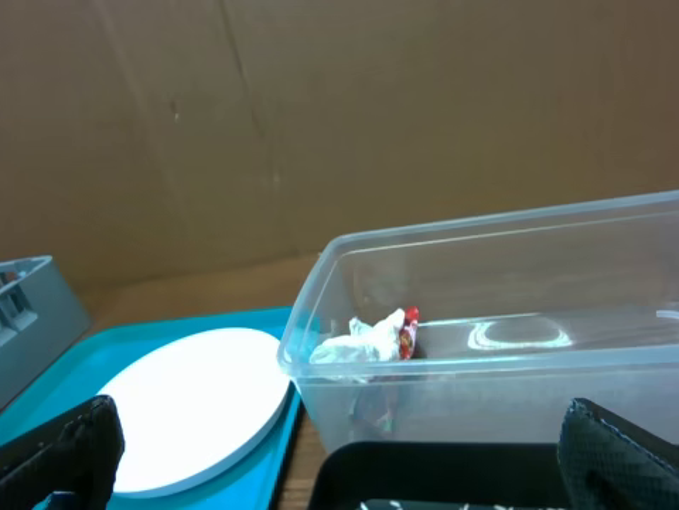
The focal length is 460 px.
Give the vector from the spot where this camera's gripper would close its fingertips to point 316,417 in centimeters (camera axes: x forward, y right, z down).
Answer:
(18.7, -1.4, 6.5)

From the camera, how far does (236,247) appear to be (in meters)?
0.652

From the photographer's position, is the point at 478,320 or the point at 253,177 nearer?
the point at 478,320

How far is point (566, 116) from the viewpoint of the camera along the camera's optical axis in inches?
20.61

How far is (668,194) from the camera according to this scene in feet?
1.139

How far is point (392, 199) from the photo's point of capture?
0.593m

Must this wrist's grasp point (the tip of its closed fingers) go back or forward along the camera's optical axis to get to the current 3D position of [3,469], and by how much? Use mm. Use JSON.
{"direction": "back", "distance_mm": 31}

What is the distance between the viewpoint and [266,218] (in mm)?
627

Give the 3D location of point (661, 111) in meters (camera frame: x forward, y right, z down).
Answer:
(0.509, 0.360, -0.160)

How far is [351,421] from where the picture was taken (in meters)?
0.271

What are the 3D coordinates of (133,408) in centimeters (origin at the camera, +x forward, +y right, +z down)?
(40.8, -18.4, 13.7)

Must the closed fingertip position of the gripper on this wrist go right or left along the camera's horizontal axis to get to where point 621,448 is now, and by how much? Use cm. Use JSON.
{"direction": "right", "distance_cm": 4.7}

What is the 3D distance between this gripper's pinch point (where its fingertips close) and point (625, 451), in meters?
0.051

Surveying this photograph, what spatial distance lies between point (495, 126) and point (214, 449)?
0.450 metres

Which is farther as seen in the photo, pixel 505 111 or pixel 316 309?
pixel 505 111

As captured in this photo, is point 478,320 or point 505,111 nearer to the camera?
point 478,320

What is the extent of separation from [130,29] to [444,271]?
1.508ft

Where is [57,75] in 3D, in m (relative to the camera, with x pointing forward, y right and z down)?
(0.572, -0.356, -0.226)

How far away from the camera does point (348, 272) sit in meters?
0.411

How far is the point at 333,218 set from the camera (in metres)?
0.615

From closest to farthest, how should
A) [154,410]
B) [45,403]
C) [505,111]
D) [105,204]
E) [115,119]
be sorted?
1. [154,410]
2. [45,403]
3. [505,111]
4. [115,119]
5. [105,204]

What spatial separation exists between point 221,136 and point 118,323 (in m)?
0.275

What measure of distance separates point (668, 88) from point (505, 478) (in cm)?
47.9

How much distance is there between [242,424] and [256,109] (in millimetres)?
372

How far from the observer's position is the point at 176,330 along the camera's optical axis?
51.5 cm

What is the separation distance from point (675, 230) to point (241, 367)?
378mm

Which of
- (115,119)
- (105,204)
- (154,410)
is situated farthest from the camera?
(105,204)
